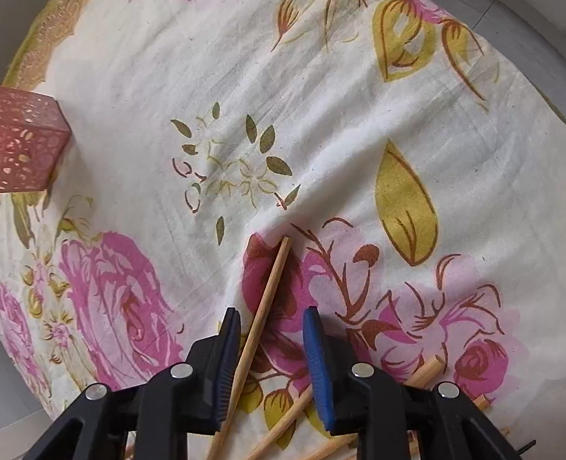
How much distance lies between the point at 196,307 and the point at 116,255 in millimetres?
72

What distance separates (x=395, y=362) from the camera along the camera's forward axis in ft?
0.377

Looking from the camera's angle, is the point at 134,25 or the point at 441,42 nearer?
the point at 441,42

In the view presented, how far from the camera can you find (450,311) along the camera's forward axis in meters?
0.106

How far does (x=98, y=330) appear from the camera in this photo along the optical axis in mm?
181

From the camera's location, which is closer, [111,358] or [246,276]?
[246,276]

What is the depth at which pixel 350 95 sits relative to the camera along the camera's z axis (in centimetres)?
11.4

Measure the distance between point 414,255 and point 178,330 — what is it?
0.133 meters

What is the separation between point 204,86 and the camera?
0.456 feet

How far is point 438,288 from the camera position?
0.107 metres

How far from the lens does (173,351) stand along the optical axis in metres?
0.156

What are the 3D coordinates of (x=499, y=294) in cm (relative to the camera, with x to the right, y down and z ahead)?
(9.6, 2.6, 9.7)

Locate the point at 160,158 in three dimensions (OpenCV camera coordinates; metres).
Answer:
(-0.070, -0.042, 0.151)

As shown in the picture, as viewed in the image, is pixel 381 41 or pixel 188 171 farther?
pixel 188 171

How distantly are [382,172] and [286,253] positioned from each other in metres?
0.055

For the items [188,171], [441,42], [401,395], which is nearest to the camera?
[401,395]

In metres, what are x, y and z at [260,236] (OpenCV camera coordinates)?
(-0.010, 0.003, 0.130)

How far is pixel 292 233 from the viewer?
0.416 ft

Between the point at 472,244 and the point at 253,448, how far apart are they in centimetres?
17.1

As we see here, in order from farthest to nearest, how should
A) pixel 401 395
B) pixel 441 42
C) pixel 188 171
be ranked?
pixel 188 171, pixel 441 42, pixel 401 395

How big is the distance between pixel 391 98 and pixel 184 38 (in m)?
0.128

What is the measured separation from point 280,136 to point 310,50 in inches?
1.86

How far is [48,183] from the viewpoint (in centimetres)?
19.6
